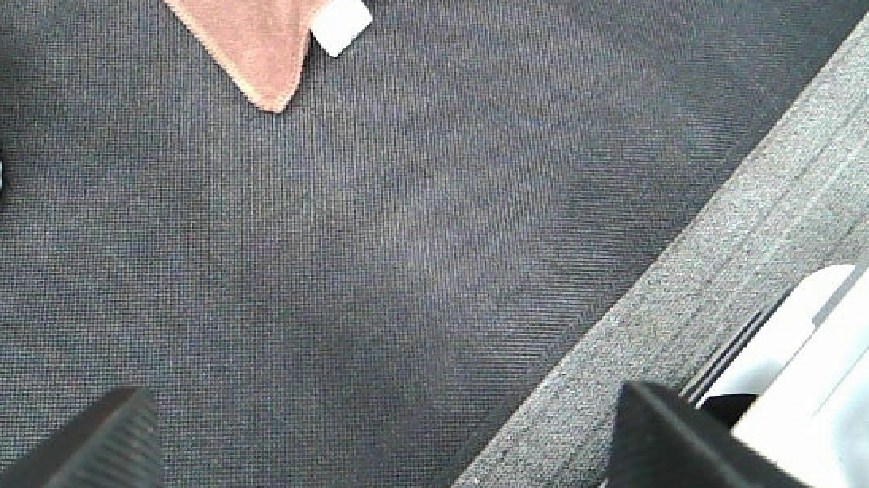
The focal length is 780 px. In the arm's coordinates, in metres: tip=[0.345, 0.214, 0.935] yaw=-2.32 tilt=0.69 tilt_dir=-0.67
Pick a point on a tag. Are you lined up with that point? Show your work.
Tag: at (340, 21)
Where the gripper would land if it went straight down: (401, 475)
Offset right in the picture: about -0.029 m
Offset up in the picture: about 0.208 m
Picture right, in the arm's axes = (cos(yaw), sin(yaw)) = (cos(-2.32), sin(-2.32)) = (-0.681, -0.732)
Picture up, in the arm's axes = (-sin(yaw), cos(yaw)) = (0.732, -0.681)
Move = offset right * picture right + offset up * picture up = -0.029 * (-0.681, -0.732) + 0.208 * (0.732, -0.681) = (0.172, -0.120) m
New position = tip + move = (0.345, 0.214) + (0.172, -0.120) = (0.517, 0.094) m
Distance to move = sqrt(0.172^2 + (-0.120)^2) = 0.210 m
Lined up (within 0.02 m)? 0.210 >= 0.02, so no
